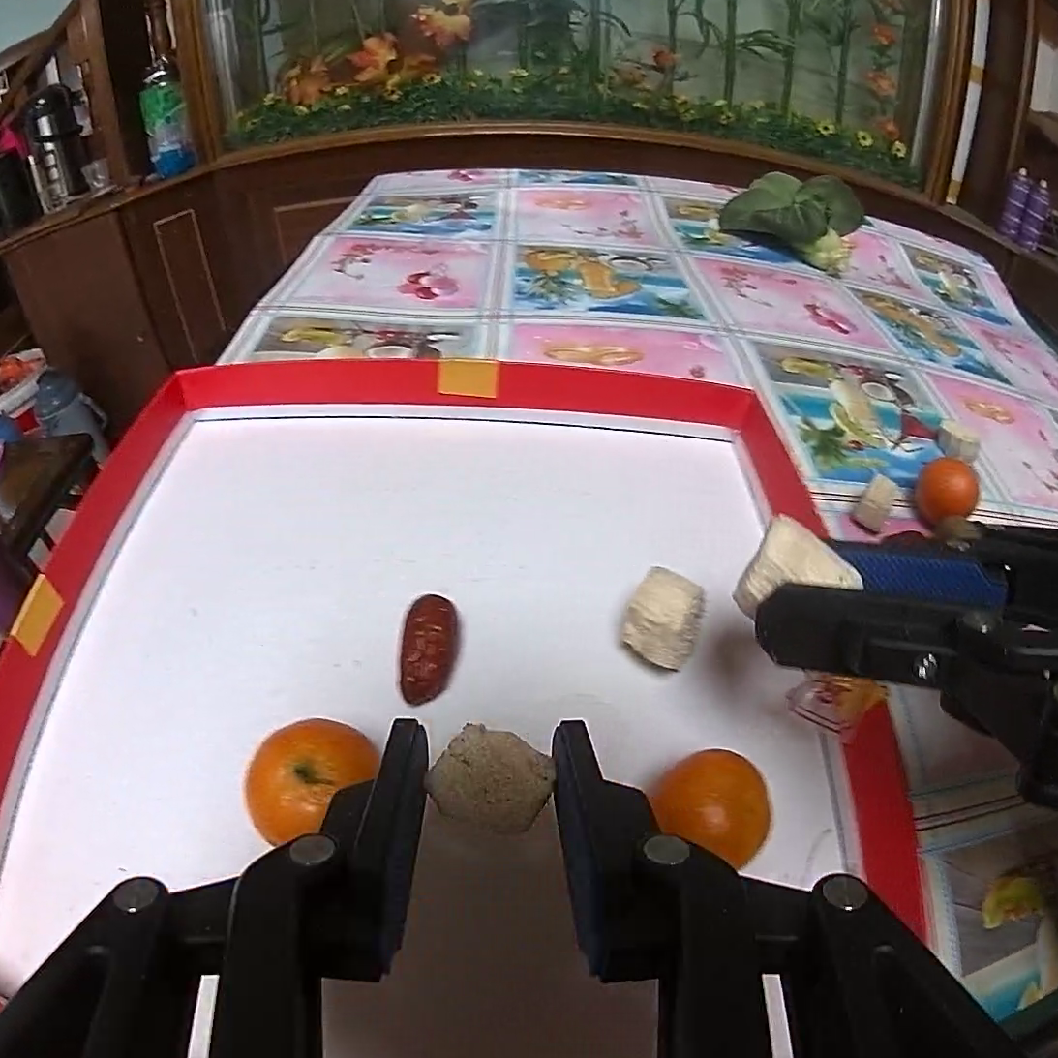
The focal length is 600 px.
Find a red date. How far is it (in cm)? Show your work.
Position in the image: (427, 650)
Opposite edges: (399, 646), (459, 657)
Size in pixels = √((459 - 399)² + (657 - 646)²) = 61 px
Actual size ≈ 1.7 cm
Distance = focal length × actual size / size in pixels = 600 × 1.7 / 61 = 16.7 cm
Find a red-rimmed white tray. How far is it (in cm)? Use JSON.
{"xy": [467, 382], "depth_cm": 24.0}
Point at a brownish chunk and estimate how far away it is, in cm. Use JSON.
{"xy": [493, 783], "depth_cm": 11.1}
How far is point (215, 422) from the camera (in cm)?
25.0
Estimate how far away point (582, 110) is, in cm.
101.2
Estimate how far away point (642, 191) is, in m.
0.501
